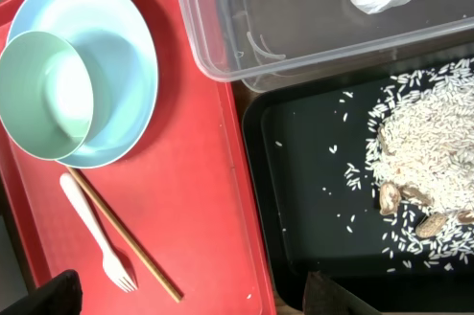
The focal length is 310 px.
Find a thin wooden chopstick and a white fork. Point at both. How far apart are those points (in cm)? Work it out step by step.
Thin wooden chopstick: pixel (82, 182), depth ≈ 34.9 cm
White fork: pixel (116, 273), depth ≈ 35.5 cm
Difference across the image ≈ 11.0 cm
Depth difference = 35.5 - 34.9 = 0.6 cm
Total distance = √(difference across the image² + depth difference²) = √(11.0² + 0.6²) = 11.0 cm
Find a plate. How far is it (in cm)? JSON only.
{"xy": [102, 25], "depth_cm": 30.1}
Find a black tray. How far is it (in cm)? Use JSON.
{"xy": [294, 116], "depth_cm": 26.6}
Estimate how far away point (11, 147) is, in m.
0.381
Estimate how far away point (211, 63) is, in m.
0.186
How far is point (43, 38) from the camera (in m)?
0.291
